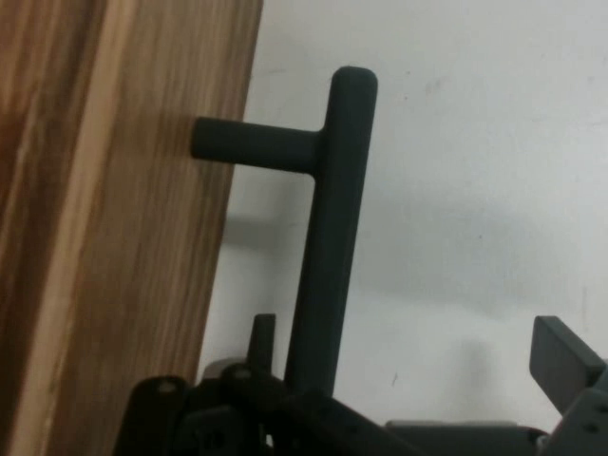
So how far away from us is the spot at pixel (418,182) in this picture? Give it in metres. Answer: ~0.239 metres
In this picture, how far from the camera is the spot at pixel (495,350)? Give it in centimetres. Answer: ~22.5 centimetres
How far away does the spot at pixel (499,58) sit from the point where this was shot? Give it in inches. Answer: ~9.5 inches
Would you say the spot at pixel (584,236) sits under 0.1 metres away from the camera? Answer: no
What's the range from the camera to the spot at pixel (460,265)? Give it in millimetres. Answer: ~232 millimetres
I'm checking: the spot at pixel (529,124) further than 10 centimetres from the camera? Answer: yes
